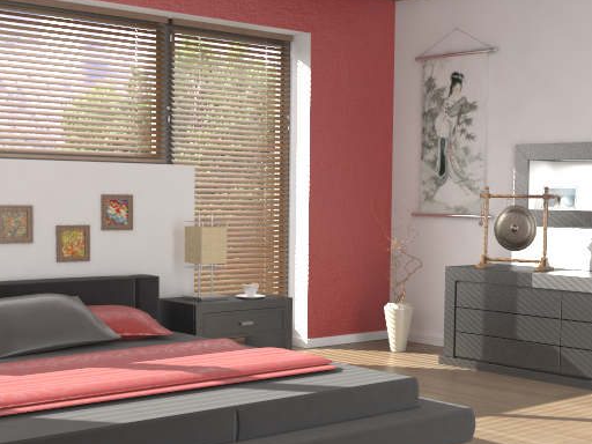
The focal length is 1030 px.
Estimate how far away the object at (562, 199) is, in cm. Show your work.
Edge pixels: (548, 191), (576, 191)
Real size ≈ 17.4 cm
Size in the image = 576 − 548 = 28 px
Depth = focal length × real size ÷ size in the image = 1030 × 17.4 ÷ 28 = 640.1 cm
